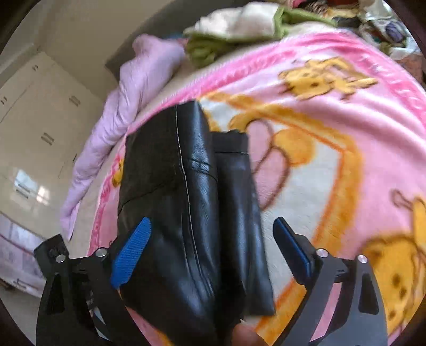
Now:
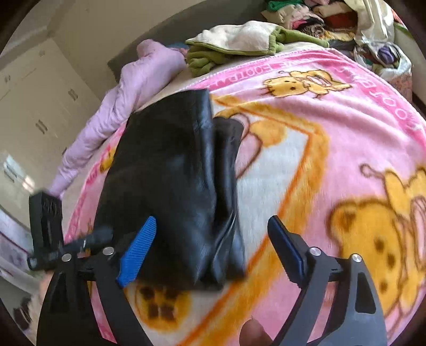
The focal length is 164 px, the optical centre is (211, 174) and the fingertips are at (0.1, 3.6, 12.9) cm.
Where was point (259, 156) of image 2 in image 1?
[288, 180]
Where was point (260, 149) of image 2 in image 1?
[288, 170]
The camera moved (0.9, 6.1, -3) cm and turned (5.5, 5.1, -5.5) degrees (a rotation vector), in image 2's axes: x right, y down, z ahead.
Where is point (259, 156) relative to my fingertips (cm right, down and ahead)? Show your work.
Same point in image 1: (288, 180)
Lens distortion: small
Without the rotation = (288, 180) rotated by (-5.5, -5.1, 5.5) degrees = (270, 202)
Shift in y = 202 − 156 = 46 px
Pixels from centre = 202 − 174 = 28 px
Depth = (focal length × move down − pixels from centre × move ahead) ÷ shift = (164 × 6.1 − 28 × (-3)) ÷ 46 = (1000.4 − (-84)) ÷ 46 = 1084.4 ÷ 46 = 23.6 cm
Right of the camera ≈ 7.1 cm
Down from the camera ≈ -2.6 cm
Offset = (right, down, depth) − fingertips = (7.1, -2.6, 23.6) − (0.1, 3.6, 12.9) = (7.0, -6.2, 10.7) cm
Between the fingers? no
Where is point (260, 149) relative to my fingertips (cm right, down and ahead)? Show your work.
Same point in image 1: (288, 170)
Lens distortion: small
Without the rotation = (288, 170) rotated by (-5.5, -5.1, 5.5) degrees = (270, 192)
Shift in y = 192 − 149 = 43 px
Pixels from centre = 192 − 174 = 18 px
Depth = (focal length × move down − pixels from centre × move ahead) ÷ shift = (164 × 6.1 − 18 × (-3)) ÷ 43 = (1000.4 − (-54)) ÷ 43 = 1054.4 ÷ 43 = 24.5 cm
Right of the camera ≈ 7.5 cm
Down from the camera ≈ -3.9 cm
Offset = (right, down, depth) − fingertips = (7.5, -3.9, 24.5) − (0.1, 3.6, 12.9) = (7.4, -7.5, 11.6) cm
Between the fingers? no
